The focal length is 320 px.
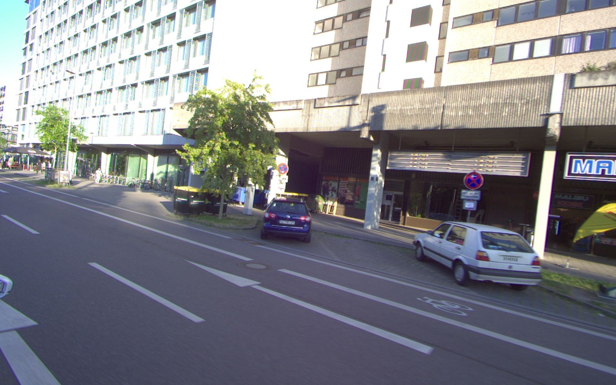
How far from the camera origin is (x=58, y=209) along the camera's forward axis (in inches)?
461

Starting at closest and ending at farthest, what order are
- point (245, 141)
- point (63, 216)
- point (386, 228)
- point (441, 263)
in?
point (441, 263) < point (63, 216) < point (245, 141) < point (386, 228)

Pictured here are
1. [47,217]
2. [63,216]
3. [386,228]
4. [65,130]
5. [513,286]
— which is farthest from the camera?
[65,130]

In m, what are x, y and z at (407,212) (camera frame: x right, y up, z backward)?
(6.65, -0.73, -21.37)

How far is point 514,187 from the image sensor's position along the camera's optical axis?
58.9 ft

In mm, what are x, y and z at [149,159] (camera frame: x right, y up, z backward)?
(-16871, 4230, -33401)

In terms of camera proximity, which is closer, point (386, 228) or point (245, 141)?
point (245, 141)

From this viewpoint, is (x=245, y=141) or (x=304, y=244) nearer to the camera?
(x=304, y=244)

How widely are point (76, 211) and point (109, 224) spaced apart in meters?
3.09

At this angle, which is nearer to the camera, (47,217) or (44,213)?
(47,217)

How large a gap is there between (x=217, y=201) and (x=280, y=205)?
19.0 feet

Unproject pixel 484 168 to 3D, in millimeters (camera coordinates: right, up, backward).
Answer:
(7869, 1387, -14180)

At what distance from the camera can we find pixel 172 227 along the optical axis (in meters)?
11.4

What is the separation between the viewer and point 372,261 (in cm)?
935

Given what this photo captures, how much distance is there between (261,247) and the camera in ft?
32.2

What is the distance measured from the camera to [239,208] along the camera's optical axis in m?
21.6

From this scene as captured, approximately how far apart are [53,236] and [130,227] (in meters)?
2.66

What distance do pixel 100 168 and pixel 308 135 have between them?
3260 centimetres

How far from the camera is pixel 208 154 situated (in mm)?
13164

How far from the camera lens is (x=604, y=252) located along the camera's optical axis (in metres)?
15.6

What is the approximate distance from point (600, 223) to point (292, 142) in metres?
16.6

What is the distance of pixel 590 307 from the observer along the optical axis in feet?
22.2

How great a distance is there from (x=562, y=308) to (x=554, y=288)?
161 centimetres
